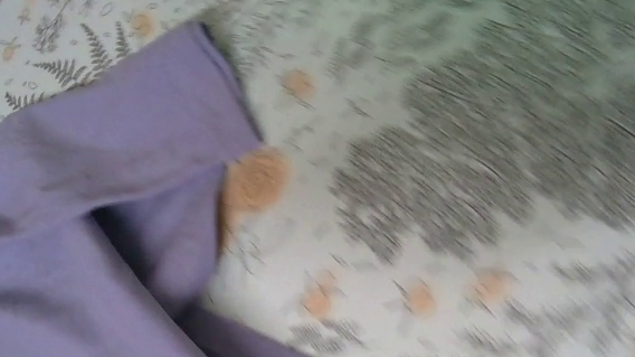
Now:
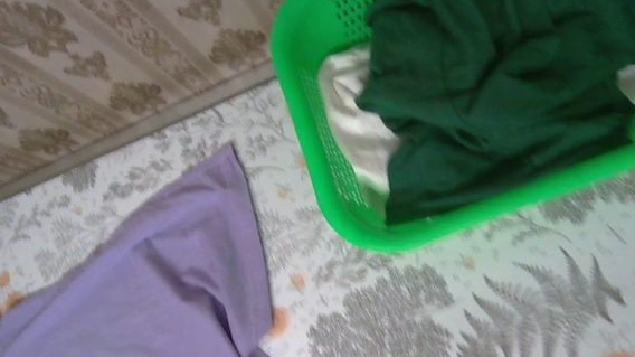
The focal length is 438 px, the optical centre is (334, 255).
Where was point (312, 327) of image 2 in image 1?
[340, 172]
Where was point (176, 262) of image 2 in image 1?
[65, 116]
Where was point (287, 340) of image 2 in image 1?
[290, 213]
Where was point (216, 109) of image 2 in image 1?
out of view
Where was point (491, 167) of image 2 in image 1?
out of view
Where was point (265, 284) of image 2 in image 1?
[230, 108]
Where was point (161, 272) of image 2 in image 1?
[42, 140]
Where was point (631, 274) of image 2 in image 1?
out of view
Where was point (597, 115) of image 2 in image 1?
out of view
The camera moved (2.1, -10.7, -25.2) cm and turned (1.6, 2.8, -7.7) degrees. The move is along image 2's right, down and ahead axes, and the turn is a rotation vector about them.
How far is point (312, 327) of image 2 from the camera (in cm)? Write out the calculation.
Match in image 1: (340, 172)
Lens distortion: small
Without the rotation = (340, 172) rotated by (-1.6, -2.8, 7.7) degrees = (329, 185)
Disparity in y = 185 - 327 = -142 px
Pixels from centre = 185 - 255 = -70 px
Depth = (focal length * move down - pixels from centre * move ahead) / disparity = (438 * (-10.7) - (-70) * (-25.2)) / (-142) = (-4686.6 - 1764) / (-142) = -6450.6 / (-142) = 45.4 cm
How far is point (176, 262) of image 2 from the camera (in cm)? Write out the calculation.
Match in image 1: (65, 116)
Lens distortion: small
Without the rotation = (65, 116) rotated by (-1.6, -2.8, 7.7) degrees = (58, 88)
Disparity in y = 88 - 262 = -174 px
Pixels from centre = 88 - 255 = -167 px
Depth = (focal length * move down - pixels from centre * move ahead) / disparity = (438 * (-10.7) - (-167) * (-25.2)) / (-174) = (-4686.6 - 4208.4) / (-174) = -8895 / (-174) = 51.1 cm
